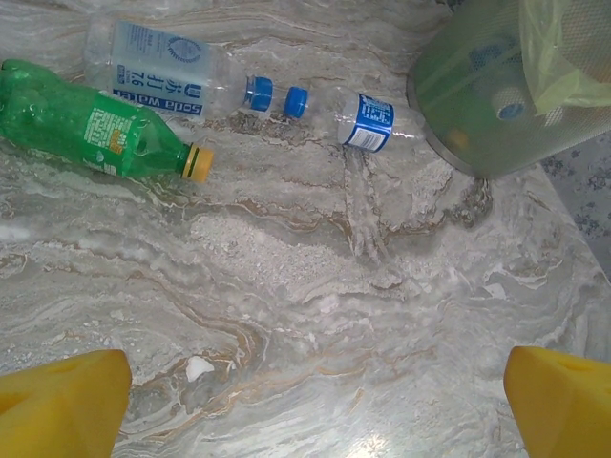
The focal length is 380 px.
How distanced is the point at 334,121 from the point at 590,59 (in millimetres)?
246

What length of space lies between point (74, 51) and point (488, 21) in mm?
409

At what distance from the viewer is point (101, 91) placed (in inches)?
11.24

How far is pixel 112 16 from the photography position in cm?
37.1

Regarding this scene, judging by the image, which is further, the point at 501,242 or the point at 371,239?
the point at 501,242

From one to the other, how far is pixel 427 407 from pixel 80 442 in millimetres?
369

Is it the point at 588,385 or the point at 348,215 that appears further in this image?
the point at 348,215

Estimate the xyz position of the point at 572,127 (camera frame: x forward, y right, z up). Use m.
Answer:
(0.387, 0.274, 0.107)

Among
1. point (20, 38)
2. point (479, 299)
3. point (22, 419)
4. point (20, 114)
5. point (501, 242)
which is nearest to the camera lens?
point (22, 419)

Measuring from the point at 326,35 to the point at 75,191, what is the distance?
35.6 cm

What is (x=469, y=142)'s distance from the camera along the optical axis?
1.508 ft

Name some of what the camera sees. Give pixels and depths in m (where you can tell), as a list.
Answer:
- green bottle (95,129): 0.272 m
- clear soda-water bottle (158,67)
- blue label (368,119): 0.393 m

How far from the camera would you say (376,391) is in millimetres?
359

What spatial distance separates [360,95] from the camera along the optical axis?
1.303 ft

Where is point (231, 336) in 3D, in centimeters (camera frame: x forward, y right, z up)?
(32.2, -6.8, -9.2)

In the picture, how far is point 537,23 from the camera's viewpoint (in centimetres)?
32.8

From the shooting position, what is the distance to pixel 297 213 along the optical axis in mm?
385

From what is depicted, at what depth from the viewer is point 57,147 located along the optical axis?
0.909ft
